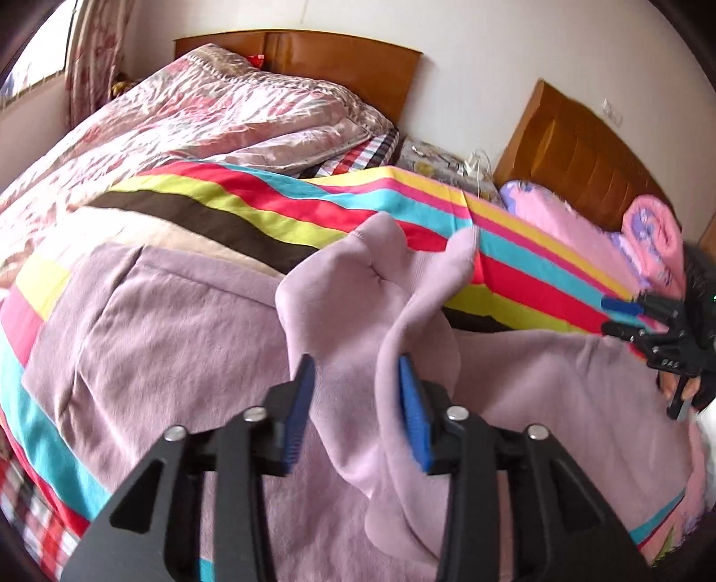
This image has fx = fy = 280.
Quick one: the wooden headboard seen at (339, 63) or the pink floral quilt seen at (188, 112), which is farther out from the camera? the wooden headboard
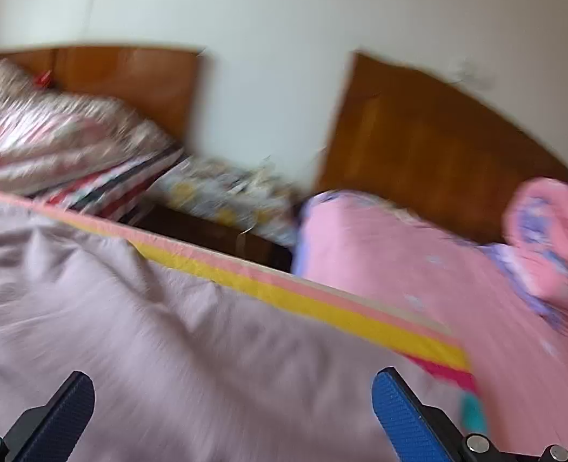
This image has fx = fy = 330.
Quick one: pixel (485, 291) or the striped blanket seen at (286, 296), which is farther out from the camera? pixel (485, 291)
